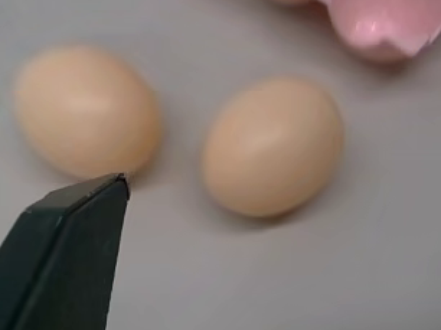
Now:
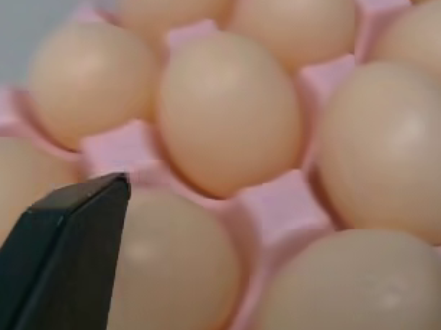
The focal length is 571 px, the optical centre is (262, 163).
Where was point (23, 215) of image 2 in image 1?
on the gripper
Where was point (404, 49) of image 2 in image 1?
out of view
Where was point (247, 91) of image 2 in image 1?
out of view
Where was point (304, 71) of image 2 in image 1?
out of view
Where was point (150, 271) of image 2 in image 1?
out of view
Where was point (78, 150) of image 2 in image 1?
out of view
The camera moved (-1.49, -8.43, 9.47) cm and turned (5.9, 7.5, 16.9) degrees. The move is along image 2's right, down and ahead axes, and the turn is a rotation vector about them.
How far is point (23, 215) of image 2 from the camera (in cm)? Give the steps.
Match in image 1: it moves with the camera, so can't triangulate
Depth by eye ≈ 7.6 cm
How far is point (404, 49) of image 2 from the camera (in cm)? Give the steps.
Match in image 1: out of view, so can't triangulate
Depth by eye ≈ 15.9 cm
